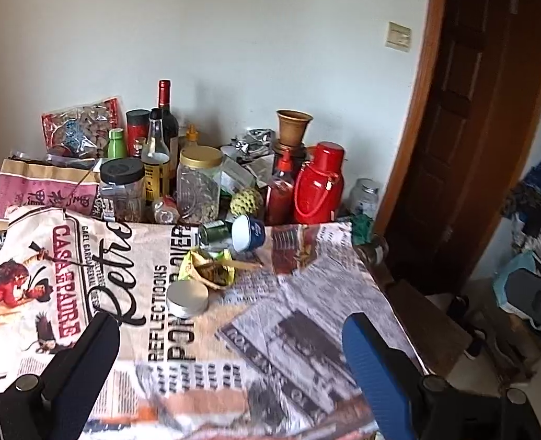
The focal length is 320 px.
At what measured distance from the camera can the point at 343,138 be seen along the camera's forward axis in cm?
102.1

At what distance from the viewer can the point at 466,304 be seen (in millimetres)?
1554

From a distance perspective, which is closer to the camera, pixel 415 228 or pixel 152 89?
pixel 152 89

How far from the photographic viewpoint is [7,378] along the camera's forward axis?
0.300 m

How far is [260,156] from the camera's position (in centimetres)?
91.6

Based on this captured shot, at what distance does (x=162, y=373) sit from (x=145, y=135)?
1.815 feet

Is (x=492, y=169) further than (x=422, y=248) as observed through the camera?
No

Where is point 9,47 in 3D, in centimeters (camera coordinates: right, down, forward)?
(-72.0, -51.1, 58.6)

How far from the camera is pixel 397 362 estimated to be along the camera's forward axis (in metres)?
0.086

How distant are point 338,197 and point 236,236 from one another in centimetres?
23.8

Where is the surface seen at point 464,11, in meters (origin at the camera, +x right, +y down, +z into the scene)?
(1.146, -1.174, 1.285)

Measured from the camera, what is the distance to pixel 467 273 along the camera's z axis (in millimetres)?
1646

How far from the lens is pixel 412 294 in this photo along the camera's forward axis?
1.010m

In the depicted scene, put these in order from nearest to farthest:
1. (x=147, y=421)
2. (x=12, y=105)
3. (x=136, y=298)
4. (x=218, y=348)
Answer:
(x=147, y=421), (x=218, y=348), (x=136, y=298), (x=12, y=105)

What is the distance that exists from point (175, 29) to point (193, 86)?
0.175 meters

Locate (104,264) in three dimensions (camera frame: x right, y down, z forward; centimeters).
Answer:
(-30.8, 8.2, 53.8)

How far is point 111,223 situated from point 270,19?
671 mm

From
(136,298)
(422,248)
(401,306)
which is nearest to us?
(136,298)

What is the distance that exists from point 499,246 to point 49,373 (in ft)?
6.426

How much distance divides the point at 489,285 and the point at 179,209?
1771 mm

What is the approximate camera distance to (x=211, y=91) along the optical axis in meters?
0.845

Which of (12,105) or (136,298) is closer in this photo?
(136,298)

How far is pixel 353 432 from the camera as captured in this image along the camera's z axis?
1.457 feet
